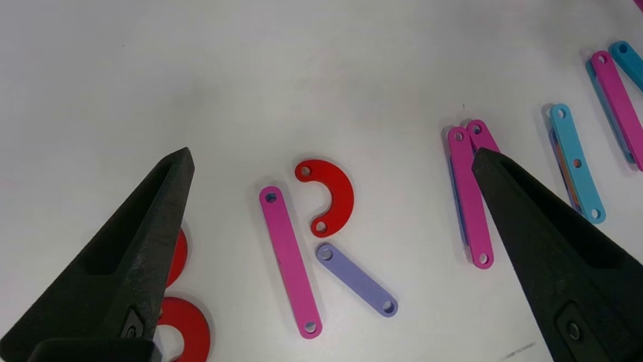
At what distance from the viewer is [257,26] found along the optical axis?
0.326 m

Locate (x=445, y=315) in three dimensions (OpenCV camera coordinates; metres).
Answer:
(0.111, 0.121, 0.330)

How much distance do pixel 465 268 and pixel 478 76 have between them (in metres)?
0.184

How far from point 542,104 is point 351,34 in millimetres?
202

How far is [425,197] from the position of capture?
337 millimetres

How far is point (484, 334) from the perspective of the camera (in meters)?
0.334

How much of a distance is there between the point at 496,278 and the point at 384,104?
19.2cm

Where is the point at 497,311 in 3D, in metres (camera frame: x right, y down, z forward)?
(0.162, 0.120, 0.338)

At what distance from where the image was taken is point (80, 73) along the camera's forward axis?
29.9 cm

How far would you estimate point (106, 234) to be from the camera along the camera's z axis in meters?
0.082

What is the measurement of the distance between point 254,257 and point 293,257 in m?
0.034

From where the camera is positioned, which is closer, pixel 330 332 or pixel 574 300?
pixel 574 300

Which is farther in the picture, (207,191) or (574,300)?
(207,191)

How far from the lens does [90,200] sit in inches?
11.46

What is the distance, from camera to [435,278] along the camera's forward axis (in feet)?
1.087

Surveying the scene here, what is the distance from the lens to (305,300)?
304mm

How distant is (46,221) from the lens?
11.21 inches

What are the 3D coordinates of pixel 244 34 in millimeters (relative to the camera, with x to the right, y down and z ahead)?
(-71, -134, 323)

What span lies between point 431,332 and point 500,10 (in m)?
0.321

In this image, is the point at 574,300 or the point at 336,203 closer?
the point at 574,300

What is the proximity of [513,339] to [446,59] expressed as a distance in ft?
0.886
